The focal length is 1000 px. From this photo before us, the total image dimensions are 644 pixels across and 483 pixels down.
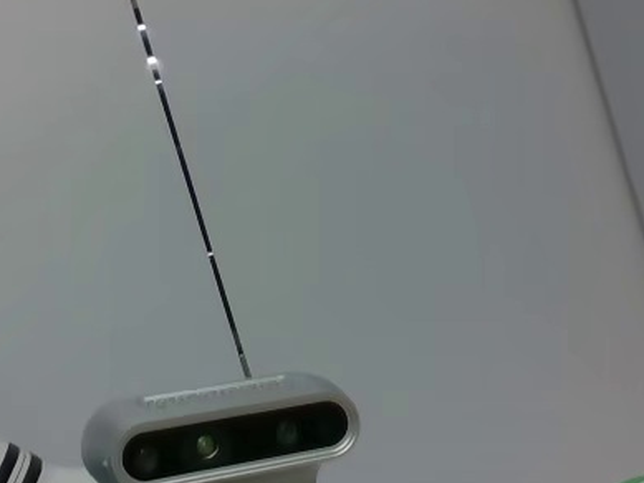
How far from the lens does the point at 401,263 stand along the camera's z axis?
2.759 feet

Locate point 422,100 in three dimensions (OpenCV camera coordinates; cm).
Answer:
(8.3, -11.7, 83.9)

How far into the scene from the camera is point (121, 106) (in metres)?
0.807

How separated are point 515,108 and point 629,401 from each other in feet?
0.869

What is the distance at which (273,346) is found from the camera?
2.734ft

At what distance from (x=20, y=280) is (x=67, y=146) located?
0.114m

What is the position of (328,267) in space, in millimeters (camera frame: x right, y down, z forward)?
(6, 21, 835)

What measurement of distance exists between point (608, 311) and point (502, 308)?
0.089 m

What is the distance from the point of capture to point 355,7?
0.832 m

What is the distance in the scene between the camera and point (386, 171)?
0.837 m

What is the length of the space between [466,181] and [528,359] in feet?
0.523

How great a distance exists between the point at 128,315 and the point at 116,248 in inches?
2.17

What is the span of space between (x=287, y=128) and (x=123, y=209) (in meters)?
0.150

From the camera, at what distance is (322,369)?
0.838 m

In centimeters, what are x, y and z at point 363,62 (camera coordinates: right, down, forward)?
(3.4, -14.8, 83.3)

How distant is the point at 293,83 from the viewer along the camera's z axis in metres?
0.827

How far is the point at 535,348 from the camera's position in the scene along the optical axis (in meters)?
0.855

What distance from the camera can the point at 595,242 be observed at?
858mm
